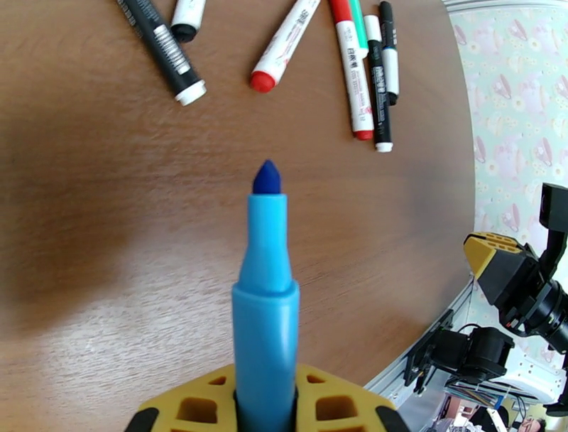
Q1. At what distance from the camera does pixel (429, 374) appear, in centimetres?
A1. 44 centimetres

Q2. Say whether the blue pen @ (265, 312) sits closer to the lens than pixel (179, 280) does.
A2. Yes

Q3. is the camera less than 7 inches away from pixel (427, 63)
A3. No

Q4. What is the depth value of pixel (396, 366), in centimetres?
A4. 34 centimetres

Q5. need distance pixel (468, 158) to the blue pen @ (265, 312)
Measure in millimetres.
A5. 631 millimetres

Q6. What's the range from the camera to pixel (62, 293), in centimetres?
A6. 11 centimetres

